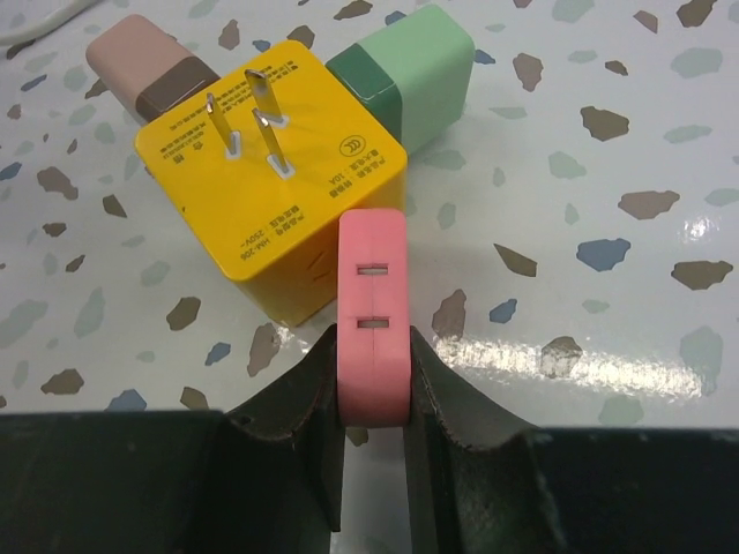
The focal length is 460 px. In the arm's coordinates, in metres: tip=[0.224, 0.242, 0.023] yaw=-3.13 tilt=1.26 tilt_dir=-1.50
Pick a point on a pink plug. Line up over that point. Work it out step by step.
Pink plug: at (373, 247)
Going straight down, the gripper lands at: (374, 338)
Gap right in the image ≈ 0.008 m
Gap up in the image ≈ 0.012 m
Image right, in the arm's axes = (cos(yaw), sin(yaw)) = (cos(-3.13), sin(-3.13)) = (-1.000, -0.012)
Image up, in the arm's axes = (-sin(yaw), cos(yaw)) = (0.012, -1.000)
Move = gap right · image right + gap up · image up = 0.008 · (-1.000, -0.012) + 0.012 · (0.012, -1.000) = (-0.008, -0.012) m
Goal = tip + move = (0.224, 0.242) + (-0.008, -0.012) = (0.216, 0.230) m
Distance to move = √((-0.008)² + (-0.012)²) = 0.014 m
Lined up before the move (within 0.02 m)? 0.014 < 0.02, so yes
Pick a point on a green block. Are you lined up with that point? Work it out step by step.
Green block: at (422, 54)
Going straight down, the gripper lands at: (374, 338)
Gap right in the image ≈ 0.022 m
Gap up in the image ≈ 0.081 m
Image right, in the arm's axes = (cos(yaw), sin(yaw)) = (cos(-3.13), sin(-3.13)) = (-1.000, -0.012)
Image up, in the arm's axes = (-sin(yaw), cos(yaw)) = (0.012, -1.000)
Move = gap right · image right + gap up · image up = 0.022 · (-1.000, -0.012) + 0.081 · (0.012, -1.000) = (-0.021, -0.081) m
Goal = tip + move = (0.224, 0.242) + (-0.021, -0.081) = (0.203, 0.161) m
Distance to move = √((-0.021)² + (-0.081)²) = 0.084 m
Lined up (within 0.02 m)? 0.084 ≥ 0.02, so no
